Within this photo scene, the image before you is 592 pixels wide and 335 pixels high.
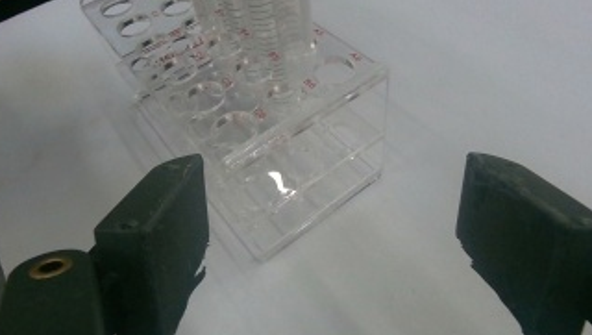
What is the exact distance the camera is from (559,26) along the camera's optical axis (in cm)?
27.3

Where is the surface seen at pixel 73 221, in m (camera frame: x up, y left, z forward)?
(-0.029, 0.122, 0.221)

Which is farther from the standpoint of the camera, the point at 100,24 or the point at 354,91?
the point at 100,24

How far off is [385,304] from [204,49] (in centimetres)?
14.1

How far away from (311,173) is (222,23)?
3.33 inches

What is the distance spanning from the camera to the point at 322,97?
6.11 inches

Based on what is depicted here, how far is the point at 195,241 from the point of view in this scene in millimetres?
97

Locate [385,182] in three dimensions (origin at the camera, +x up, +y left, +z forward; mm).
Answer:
(-8, -48, 213)

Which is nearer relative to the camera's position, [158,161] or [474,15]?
[158,161]

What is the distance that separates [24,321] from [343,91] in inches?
4.88

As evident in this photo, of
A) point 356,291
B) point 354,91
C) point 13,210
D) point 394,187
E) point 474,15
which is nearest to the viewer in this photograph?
point 354,91

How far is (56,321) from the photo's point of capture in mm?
60

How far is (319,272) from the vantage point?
187mm

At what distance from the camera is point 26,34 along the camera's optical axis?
0.34 meters

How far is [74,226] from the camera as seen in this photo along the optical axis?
21.9cm

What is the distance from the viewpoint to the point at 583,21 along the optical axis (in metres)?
0.27

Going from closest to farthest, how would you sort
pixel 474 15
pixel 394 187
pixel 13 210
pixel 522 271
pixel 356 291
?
pixel 522 271 → pixel 356 291 → pixel 394 187 → pixel 13 210 → pixel 474 15

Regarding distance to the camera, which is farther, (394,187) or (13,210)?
(13,210)

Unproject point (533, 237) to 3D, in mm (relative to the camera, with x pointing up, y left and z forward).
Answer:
(-11, -38, 62)

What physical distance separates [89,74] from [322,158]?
20.7cm

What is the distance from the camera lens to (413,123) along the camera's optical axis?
236 millimetres

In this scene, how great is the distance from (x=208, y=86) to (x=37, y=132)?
16.5cm

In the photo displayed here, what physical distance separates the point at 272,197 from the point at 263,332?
0.06 metres
